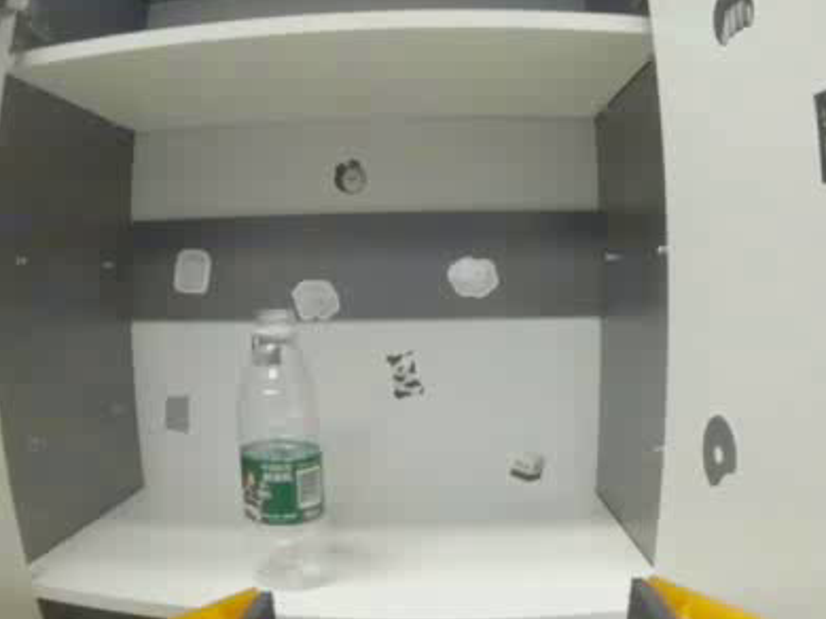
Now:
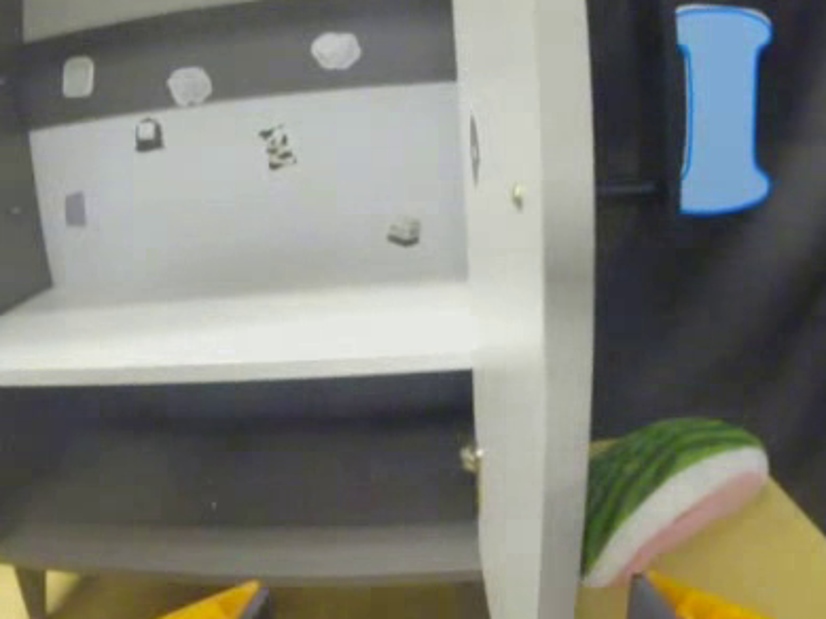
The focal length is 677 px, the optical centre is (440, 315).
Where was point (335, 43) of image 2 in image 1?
[472, 268]
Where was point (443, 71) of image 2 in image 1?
[586, 300]
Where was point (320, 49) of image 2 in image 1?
[456, 274]
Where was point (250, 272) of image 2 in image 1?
[364, 499]
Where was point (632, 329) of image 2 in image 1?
hidden
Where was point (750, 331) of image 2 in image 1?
out of view
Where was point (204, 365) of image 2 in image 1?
out of view
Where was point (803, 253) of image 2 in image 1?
out of view
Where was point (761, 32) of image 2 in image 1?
out of view
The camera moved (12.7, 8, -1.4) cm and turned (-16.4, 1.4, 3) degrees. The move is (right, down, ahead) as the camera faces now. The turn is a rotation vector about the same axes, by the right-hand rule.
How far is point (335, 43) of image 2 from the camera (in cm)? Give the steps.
In image 1: (472, 268)
Lens distortion: too large to triangulate
Depth ≈ 67.9 cm
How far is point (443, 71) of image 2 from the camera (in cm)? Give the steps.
In image 1: (586, 300)
Lens distortion: too large to triangulate
Depth ≈ 69.6 cm
